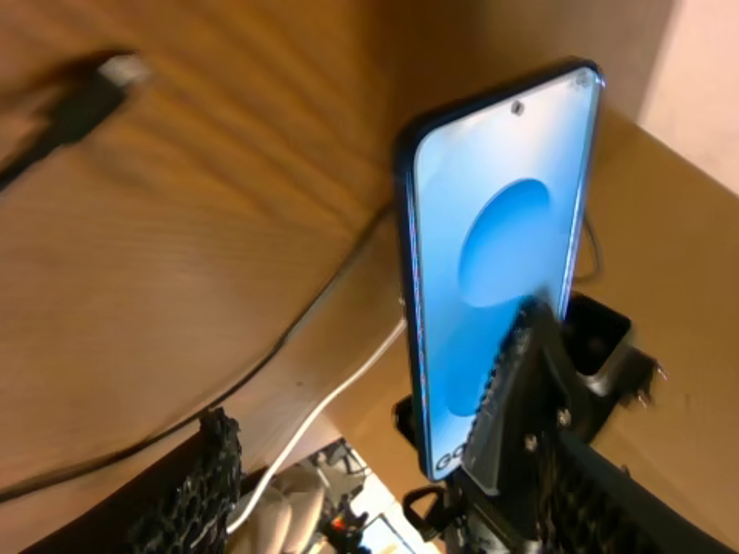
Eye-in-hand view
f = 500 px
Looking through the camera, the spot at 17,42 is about 122 millimetres away.
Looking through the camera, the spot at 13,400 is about 216 millimetres away.
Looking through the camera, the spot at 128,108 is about 155 millimetres away.
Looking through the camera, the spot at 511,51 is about 308 millimetres away.
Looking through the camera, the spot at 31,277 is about 177 millimetres away.
